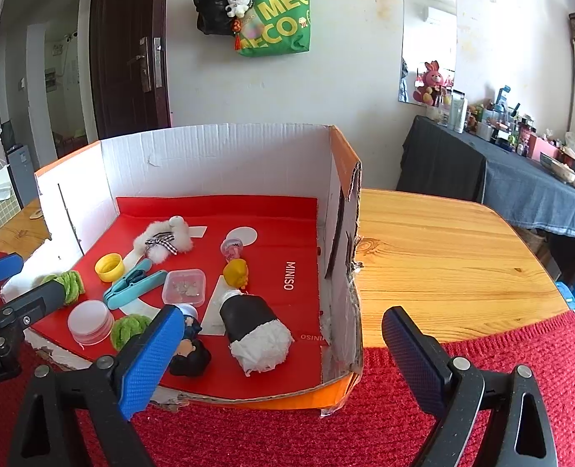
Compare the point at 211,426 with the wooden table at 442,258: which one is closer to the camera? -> It's the point at 211,426.
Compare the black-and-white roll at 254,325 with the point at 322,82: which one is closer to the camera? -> It's the black-and-white roll at 254,325.
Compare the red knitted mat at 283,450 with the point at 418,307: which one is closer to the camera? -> It's the red knitted mat at 283,450.
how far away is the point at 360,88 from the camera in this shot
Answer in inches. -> About 41.8 inches from the camera.
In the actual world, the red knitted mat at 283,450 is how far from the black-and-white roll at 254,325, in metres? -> Somewhere around 0.077 metres.
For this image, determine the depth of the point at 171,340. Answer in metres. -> 0.092 metres or so.
